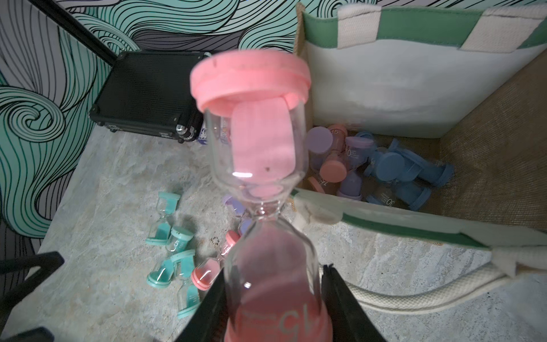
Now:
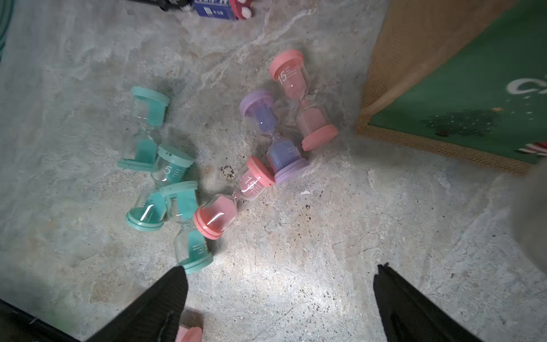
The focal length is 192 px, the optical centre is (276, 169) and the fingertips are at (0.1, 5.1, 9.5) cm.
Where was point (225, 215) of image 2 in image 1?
[211, 272]
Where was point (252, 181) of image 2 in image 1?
[228, 247]
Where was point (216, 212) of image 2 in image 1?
[206, 270]
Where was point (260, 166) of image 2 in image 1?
[233, 236]
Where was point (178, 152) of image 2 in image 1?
[183, 230]
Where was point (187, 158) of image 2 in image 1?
[189, 234]
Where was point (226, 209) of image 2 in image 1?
[212, 267]
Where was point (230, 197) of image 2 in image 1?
[215, 259]
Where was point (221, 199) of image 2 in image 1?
[210, 261]
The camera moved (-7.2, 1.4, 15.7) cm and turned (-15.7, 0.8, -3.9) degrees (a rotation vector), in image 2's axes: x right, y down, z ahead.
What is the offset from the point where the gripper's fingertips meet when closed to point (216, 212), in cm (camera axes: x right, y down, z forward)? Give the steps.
In image 1: (206, 270)
Lens distortion: small
With the camera's turn undone = (206, 270) rotated by (15.7, -0.8, 3.9) degrees = (205, 206)
Parallax in x = 205 - 216 = -11 px
Pixels from centre = 205 - 276 = -71 px
Depth = (focal length * move right - pixels from centre * move ahead) / parallax = (192 * (-7.2) - (-71) * 15.7) / (-11) = (-1382.4 - (-1114.7)) / (-11) = -267.7 / (-11) = 24.3 cm
Right of the camera ~ -7.6 cm
Down from the camera ~ 5.2 cm
From the fingertips = (right, down, depth) - fingertips = (-7.6, 5.2, 24.3) - (0.1, 5.1, 9.5) = (-7.7, 0.1, 14.8) cm
Between the fingers? no
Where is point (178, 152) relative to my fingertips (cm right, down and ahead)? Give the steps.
In image 1: (183, 230)
Lens distortion: small, but non-square pixels can throw off triangulation
Depth ~ 25.0 cm
Right of the camera ~ -12.9 cm
Down from the camera ~ -2.0 cm
From the fingertips = (right, down, depth) - fingertips = (-12.9, -2.0, 25.0) - (0.1, 5.1, 9.5) = (-13.0, -7.1, 15.5) cm
Between the fingers? no
